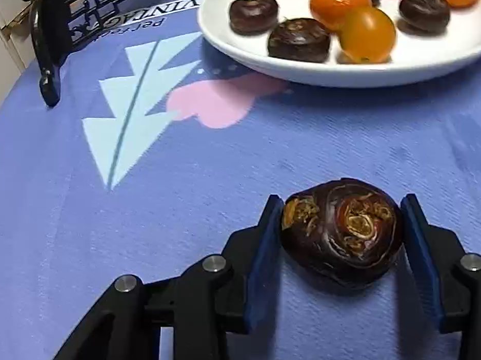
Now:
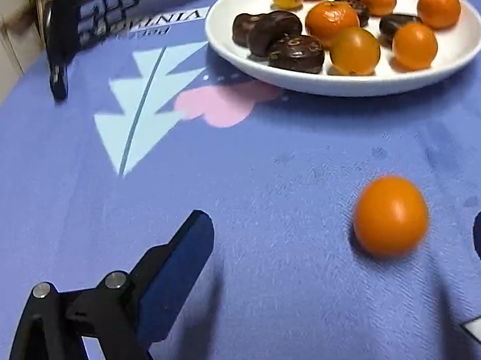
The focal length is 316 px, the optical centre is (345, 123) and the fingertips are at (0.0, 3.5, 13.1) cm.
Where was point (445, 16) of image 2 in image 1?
out of view
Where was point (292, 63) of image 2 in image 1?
[293, 51]
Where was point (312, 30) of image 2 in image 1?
[317, 13]
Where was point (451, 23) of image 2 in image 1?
[472, 1]
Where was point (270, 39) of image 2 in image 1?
[269, 24]
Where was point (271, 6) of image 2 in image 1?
out of view
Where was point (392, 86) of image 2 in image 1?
[410, 74]
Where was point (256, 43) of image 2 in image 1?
[255, 31]
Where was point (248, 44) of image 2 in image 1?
[247, 32]
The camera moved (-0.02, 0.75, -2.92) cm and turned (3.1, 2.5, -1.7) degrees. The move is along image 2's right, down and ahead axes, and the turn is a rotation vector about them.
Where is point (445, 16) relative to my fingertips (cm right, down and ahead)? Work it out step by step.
In image 1: out of view, so can't triangulate
Estimated depth ≈ 28.2 cm
Right of the camera ≈ 9.7 cm
Down from the camera ≈ -10.4 cm
Offset = (right, down, depth) - fingertips = (9.7, -10.4, 28.2) - (0.0, 3.5, 13.1) = (9.7, -13.9, 15.1) cm
Between the fingers? no
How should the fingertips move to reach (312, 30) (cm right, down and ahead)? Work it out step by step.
In image 1: (317, 13)
Lens distortion: small
Without the rotation = (317, 13) rotated by (-3.1, -2.5, 1.7) degrees = (307, 30)
Parallax in x = 307 - 312 = -5 px, too small to triangulate
Estimated depth ≈ 25.0 cm
Right of the camera ≈ -2.8 cm
Down from the camera ≈ -7.6 cm
Offset = (right, down, depth) - fingertips = (-2.8, -7.6, 25.0) - (0.0, 3.5, 13.1) = (-2.8, -11.1, 11.9) cm
Between the fingers? no
